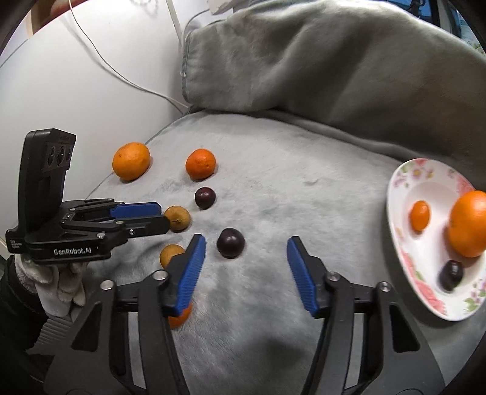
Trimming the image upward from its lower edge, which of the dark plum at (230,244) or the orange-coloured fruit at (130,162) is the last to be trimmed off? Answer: The orange-coloured fruit.
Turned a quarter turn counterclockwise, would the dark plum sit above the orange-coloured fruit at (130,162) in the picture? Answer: Yes.
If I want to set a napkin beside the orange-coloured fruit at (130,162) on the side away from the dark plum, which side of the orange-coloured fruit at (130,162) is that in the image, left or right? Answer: Left.
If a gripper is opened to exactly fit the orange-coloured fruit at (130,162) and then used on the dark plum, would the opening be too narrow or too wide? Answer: Too wide.
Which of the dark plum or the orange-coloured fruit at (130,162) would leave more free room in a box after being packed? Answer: The dark plum.
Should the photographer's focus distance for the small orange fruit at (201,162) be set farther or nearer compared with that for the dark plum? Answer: Farther.
